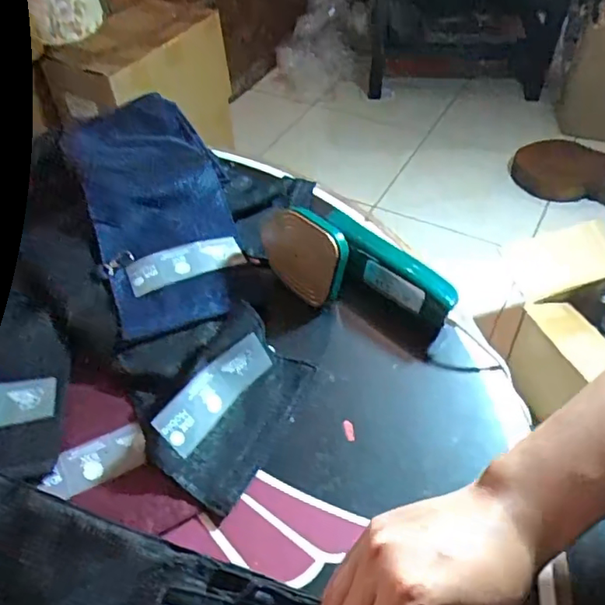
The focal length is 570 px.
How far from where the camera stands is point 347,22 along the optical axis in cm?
206.0

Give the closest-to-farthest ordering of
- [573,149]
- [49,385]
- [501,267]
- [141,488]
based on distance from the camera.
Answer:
1. [141,488]
2. [49,385]
3. [501,267]
4. [573,149]

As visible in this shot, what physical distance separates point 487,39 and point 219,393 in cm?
189.6

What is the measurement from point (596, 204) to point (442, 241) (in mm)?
404

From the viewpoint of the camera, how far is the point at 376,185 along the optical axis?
1983 millimetres

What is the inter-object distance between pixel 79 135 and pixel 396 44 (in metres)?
1.788

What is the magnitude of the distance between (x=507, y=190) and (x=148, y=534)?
4.480 ft

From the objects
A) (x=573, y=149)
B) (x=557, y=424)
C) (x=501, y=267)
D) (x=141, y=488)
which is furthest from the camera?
(x=573, y=149)

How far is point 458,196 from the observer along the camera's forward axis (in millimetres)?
1534

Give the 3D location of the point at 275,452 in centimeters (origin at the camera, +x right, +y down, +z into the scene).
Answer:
(-2.1, 11.7, 44.8)

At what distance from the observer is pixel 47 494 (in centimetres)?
42.6

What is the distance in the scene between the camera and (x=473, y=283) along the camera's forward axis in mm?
1436

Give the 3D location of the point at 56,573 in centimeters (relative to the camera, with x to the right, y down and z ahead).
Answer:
(-16.7, 18.4, 38.8)

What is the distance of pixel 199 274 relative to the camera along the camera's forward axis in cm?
54.7

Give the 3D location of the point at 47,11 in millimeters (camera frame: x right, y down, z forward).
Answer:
(-475, -544, 1065)

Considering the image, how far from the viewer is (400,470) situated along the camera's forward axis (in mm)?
435

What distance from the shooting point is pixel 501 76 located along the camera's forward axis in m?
2.104

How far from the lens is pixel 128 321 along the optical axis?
0.517 m

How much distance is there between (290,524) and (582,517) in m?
0.195

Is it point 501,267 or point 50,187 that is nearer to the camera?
point 50,187

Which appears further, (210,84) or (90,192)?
(210,84)

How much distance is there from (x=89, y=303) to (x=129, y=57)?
1.035 m

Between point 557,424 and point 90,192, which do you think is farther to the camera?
point 90,192
